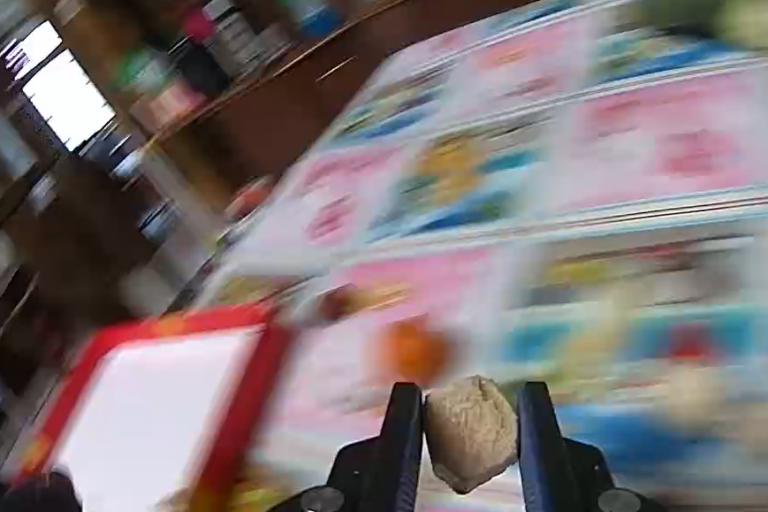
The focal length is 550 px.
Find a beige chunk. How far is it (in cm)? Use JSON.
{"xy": [472, 431], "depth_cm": 11.0}
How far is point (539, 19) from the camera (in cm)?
52.0
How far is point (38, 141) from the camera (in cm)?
275.9
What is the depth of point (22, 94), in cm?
263.4
